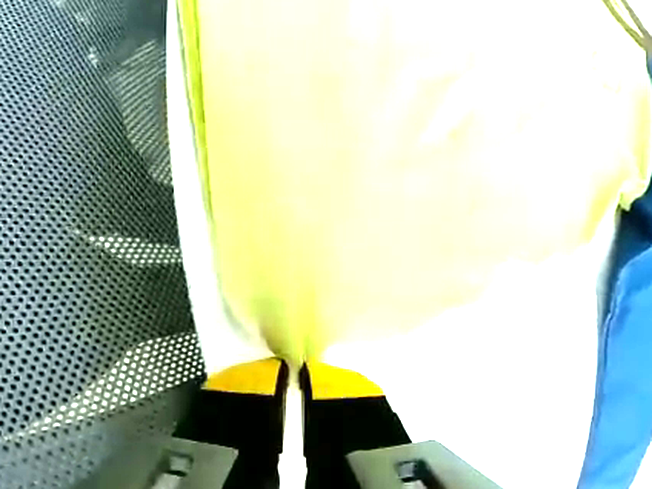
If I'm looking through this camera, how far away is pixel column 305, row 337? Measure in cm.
12.9 centimeters
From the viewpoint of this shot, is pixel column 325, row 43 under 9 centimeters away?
No
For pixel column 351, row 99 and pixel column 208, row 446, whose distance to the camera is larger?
Pixel column 351, row 99
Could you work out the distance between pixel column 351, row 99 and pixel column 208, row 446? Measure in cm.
14.4 centimeters
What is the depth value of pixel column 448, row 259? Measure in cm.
13.2 centimeters
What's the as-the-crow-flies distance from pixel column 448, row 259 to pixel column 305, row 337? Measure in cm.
6.8 centimeters
